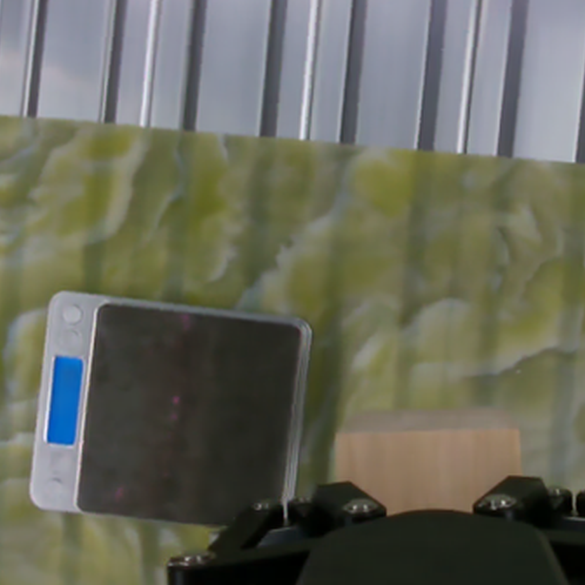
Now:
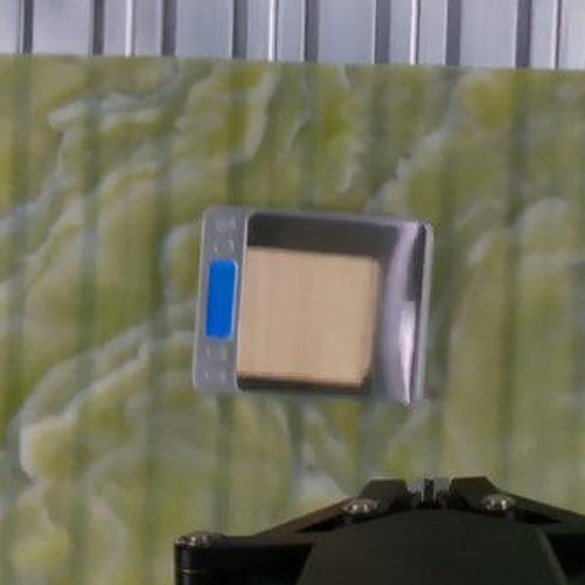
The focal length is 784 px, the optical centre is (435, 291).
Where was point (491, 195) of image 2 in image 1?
[384, 292]
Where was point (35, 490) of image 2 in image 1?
out of view
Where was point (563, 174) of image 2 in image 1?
[466, 273]
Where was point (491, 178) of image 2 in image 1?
[385, 273]
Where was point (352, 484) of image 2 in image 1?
out of view
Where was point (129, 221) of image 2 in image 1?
out of view
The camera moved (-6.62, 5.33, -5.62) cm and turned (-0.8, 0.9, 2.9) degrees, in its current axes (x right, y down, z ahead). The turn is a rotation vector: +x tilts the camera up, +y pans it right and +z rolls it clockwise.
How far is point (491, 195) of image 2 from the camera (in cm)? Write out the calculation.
Match in image 1: (384, 292)
Lens distortion: small
Without the rotation = (384, 292) rotated by (0.8, -0.9, -2.9) degrees = (371, 284)
Parallax in x = 371 - 491 = -120 px
Pixels from centre = 371 - 435 = -64 px
Depth = (focal length · move right - pixels from centre · move ahead) / parallax = (784 · (-6.62) - (-64) · (-5.62)) / (-120) = (-5190.08 - 359.68) / (-120) = -5549.76 / (-120) = 46.2 cm
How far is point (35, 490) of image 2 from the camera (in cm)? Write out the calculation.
Match in image 1: out of view, so can't triangulate
Depth by eye ≈ 46.2 cm
